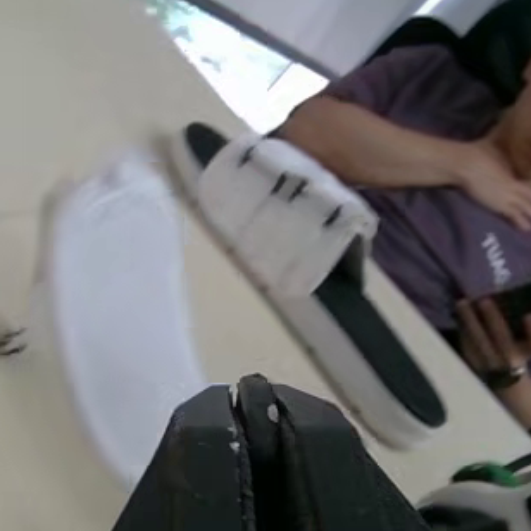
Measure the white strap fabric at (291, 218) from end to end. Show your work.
Real size ≈ 10.4 cm
Endpoints: (231, 143), (332, 268)
Size in the image = √((332 − 231)² + (268 − 143)²) = 161 px
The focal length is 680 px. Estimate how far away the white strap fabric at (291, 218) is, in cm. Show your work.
Distance = focal length × real size ÷ size in the image = 680 × 10.4 ÷ 161 = 43.9 cm
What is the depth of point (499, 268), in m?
1.008
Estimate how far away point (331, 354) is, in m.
0.419
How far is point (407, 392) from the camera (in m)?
0.422
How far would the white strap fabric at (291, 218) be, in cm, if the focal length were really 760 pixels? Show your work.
Distance = focal length × real size ÷ size in the image = 760 × 10.4 ÷ 161 = 49.1 cm
